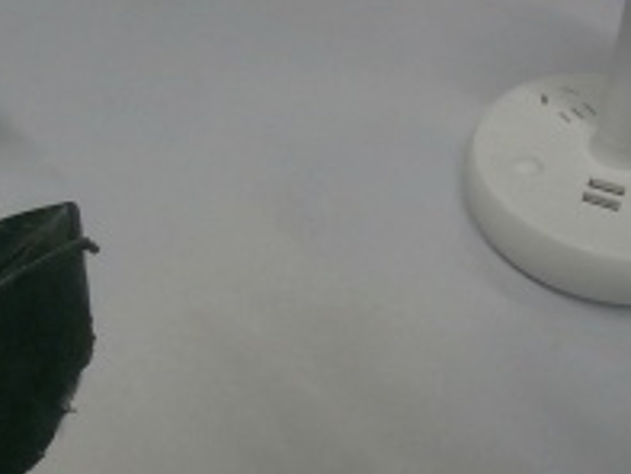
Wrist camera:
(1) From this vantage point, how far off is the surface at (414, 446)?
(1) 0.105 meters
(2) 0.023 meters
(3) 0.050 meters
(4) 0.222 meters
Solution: (4)
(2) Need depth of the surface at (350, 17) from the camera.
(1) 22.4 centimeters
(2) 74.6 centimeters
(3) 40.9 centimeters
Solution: (3)
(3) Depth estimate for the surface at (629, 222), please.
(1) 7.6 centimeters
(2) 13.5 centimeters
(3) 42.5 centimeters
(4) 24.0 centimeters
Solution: (4)
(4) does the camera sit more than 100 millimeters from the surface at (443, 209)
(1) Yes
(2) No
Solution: (1)
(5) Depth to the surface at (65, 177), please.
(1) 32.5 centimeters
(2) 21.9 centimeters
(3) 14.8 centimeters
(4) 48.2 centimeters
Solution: (1)
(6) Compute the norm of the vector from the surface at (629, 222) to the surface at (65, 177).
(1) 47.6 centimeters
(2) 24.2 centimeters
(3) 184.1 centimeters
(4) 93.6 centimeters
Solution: (2)
